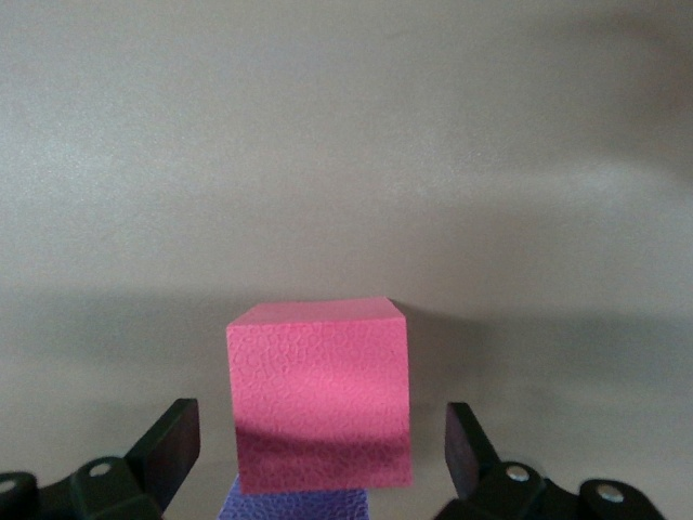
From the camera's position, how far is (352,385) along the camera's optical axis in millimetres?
138

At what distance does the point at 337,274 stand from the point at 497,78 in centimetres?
11.8

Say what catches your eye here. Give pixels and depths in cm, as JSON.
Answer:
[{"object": "purple block", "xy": [293, 505], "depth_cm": 16.3}]

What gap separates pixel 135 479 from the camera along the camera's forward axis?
109mm

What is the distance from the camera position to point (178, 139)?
19.4 centimetres

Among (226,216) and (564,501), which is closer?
(564,501)

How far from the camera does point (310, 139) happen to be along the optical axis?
0.19m

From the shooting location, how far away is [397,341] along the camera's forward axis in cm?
14.0

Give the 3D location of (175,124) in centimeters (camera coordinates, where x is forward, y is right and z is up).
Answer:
(19.3, -8.1, 6.5)

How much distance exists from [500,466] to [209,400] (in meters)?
0.14

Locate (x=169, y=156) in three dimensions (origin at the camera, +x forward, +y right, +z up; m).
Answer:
(0.194, -0.084, 0.050)

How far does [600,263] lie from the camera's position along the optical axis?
19.7cm

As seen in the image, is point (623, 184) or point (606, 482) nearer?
point (606, 482)

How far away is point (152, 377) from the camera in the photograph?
0.20 metres

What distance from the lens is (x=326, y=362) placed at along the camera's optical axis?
138mm

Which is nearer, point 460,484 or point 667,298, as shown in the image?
point 460,484

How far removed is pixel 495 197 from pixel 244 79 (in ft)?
0.42

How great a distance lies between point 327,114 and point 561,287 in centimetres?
13.7
